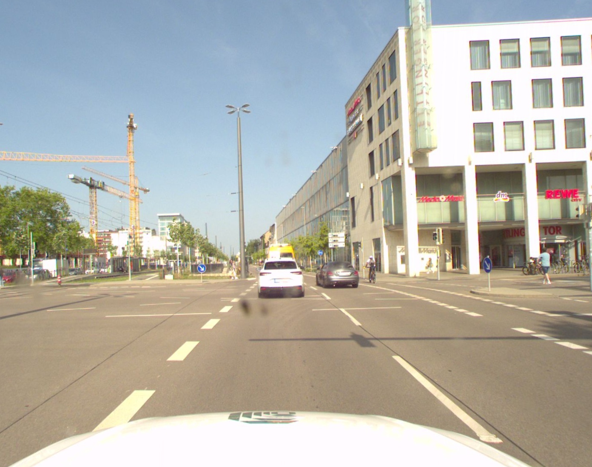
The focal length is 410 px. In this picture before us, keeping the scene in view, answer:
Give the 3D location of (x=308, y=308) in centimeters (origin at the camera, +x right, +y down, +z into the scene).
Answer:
(33, 222, 1225)

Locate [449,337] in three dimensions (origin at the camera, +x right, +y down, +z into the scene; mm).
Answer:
(2819, 1933, 7904)

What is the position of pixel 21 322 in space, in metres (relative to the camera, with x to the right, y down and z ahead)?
(-7.22, 2.30, 10.04)

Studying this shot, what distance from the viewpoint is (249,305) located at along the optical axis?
13.5m

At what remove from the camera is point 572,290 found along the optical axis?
1649cm

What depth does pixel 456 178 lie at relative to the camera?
40.0 metres

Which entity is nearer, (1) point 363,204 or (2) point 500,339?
(2) point 500,339

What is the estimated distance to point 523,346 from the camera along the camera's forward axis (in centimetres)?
716

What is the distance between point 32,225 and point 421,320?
81598mm

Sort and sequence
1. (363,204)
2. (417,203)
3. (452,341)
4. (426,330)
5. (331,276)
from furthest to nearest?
(363,204), (417,203), (331,276), (426,330), (452,341)

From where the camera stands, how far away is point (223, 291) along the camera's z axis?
64.9 ft

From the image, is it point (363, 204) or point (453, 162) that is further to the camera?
point (363, 204)

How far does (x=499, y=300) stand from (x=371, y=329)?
7.14m

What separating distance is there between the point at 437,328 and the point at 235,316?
5034 millimetres

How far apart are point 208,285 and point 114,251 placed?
47.7 meters

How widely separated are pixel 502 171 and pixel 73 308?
38.7m

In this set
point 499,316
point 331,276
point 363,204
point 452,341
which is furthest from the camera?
point 363,204

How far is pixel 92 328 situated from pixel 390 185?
34.7 metres

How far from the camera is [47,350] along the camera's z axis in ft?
22.1

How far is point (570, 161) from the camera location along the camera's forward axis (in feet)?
125

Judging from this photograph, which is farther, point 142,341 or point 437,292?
point 437,292

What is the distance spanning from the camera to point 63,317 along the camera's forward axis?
10784 mm

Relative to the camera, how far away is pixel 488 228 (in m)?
45.4
